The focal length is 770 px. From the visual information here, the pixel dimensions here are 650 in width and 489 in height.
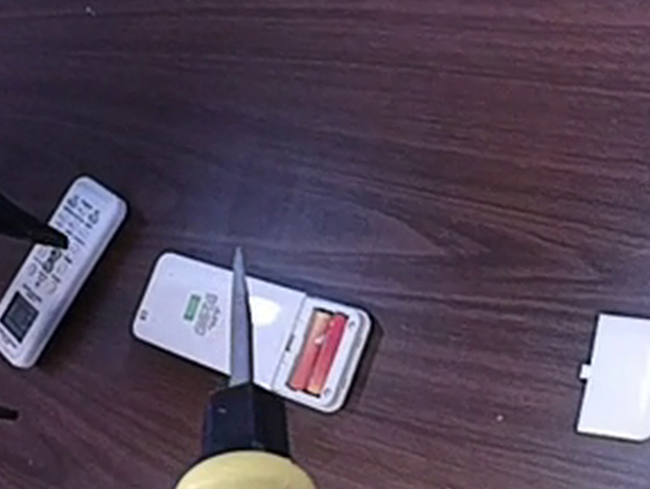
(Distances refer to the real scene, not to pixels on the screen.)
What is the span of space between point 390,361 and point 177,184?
0.613ft

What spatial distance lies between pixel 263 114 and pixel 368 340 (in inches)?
6.42

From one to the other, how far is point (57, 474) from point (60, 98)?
0.943 ft

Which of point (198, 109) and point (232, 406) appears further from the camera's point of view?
point (198, 109)

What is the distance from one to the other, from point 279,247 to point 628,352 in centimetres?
20.2

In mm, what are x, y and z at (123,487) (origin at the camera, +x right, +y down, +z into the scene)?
(-116, 147, 431)

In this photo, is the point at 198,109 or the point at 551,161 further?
the point at 198,109

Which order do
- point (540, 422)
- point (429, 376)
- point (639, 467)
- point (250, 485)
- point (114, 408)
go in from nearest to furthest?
point (250, 485) < point (639, 467) < point (540, 422) < point (429, 376) < point (114, 408)

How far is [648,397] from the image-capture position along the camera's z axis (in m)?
0.321

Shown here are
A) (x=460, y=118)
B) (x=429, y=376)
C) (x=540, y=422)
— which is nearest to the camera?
(x=540, y=422)

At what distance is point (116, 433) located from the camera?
0.445m

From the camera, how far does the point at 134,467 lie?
0.433m

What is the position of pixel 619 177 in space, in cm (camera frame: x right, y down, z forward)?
(14.8, -3.0, 36.6)

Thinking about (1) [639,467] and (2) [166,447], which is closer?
(1) [639,467]

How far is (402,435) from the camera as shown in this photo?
0.374m

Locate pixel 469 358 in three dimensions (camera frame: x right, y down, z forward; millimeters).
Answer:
(71, 57, 373)

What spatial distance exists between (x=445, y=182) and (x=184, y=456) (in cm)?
20.9

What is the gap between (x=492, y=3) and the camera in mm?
427

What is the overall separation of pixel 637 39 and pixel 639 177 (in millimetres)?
79

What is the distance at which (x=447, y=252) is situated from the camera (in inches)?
15.54

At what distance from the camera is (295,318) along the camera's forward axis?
1.319 ft

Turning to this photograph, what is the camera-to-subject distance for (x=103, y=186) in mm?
485

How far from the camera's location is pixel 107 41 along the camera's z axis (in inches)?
22.10
